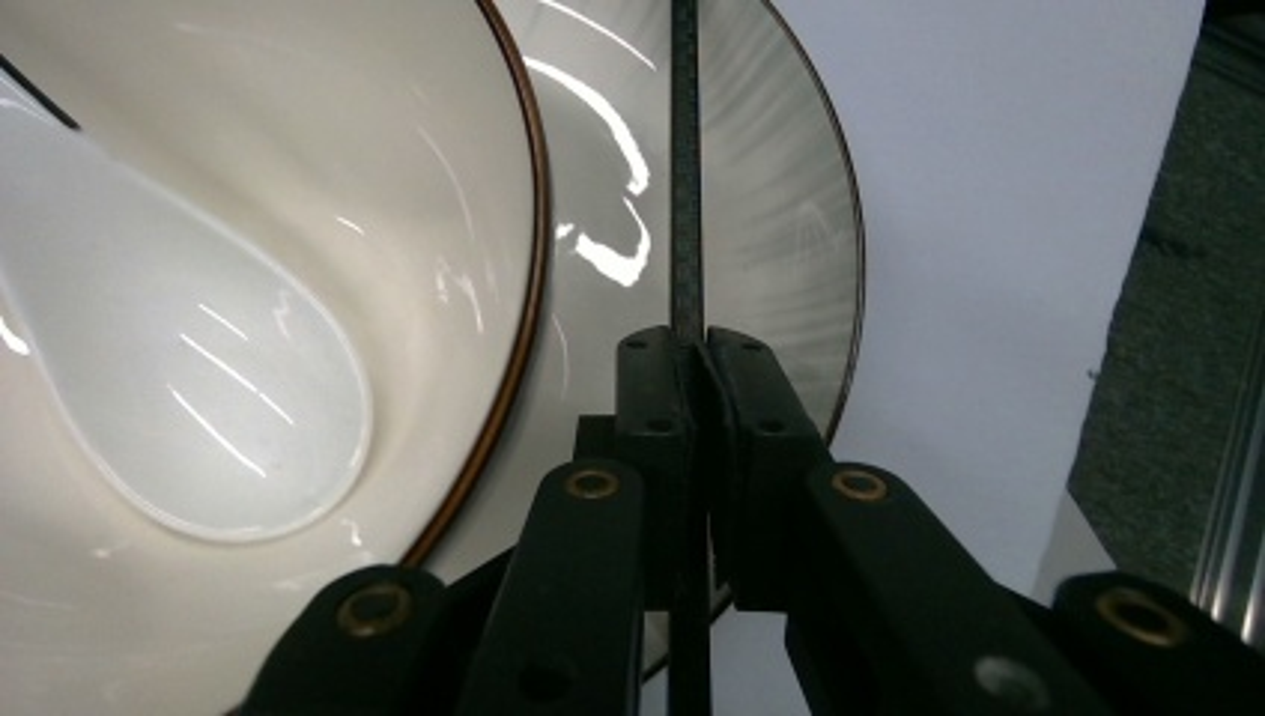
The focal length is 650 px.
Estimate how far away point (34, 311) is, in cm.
9.5
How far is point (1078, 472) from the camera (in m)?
0.807
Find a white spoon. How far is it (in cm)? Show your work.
Position in the image: (192, 404)
Edges: (74, 424), (214, 224)
Size in pixels = √((214 − 74)² + (424 − 224)²) = 244 px
Real size ≈ 3.8 cm
Distance = focal length × real size / size in pixels = 650 × 3.8 / 244 = 10.1 cm
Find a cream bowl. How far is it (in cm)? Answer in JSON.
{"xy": [299, 165], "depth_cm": 12.1}
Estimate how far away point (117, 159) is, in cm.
9.4
